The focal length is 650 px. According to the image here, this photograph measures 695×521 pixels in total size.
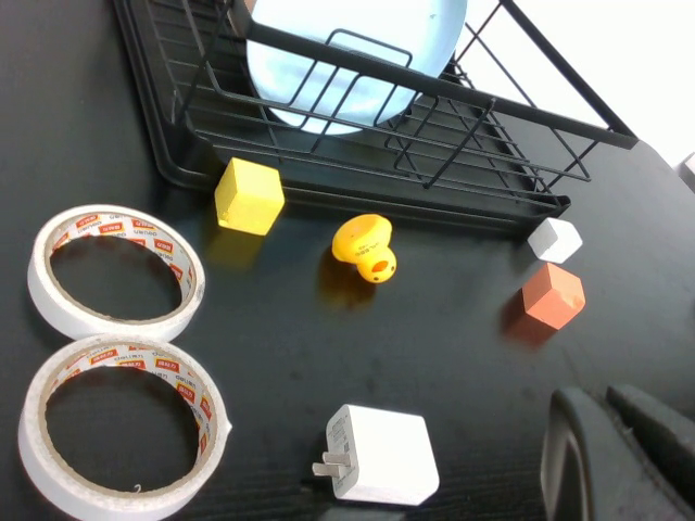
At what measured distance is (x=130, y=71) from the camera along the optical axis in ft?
1.77

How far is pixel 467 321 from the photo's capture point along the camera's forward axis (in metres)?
0.53

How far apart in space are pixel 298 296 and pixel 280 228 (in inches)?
2.65

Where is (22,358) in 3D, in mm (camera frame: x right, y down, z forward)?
(-157, 44, 324)

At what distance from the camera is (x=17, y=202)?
15.31 inches

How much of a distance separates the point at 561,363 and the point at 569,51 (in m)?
0.69

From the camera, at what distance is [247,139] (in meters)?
0.51

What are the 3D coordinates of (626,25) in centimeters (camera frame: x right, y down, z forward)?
(46.1, -39.8, 108.0)

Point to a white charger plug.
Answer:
(382, 457)

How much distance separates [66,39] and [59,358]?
0.32 metres

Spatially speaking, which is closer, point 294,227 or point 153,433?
point 153,433

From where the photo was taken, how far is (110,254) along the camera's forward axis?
0.40 meters

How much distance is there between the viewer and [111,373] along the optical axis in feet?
1.12

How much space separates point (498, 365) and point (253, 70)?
0.30 meters

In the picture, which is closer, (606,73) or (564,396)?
(564,396)

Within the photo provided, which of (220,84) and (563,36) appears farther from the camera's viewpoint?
(563,36)

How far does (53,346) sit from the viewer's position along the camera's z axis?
33.6cm

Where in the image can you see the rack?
[478, 163]

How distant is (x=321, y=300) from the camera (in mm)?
459
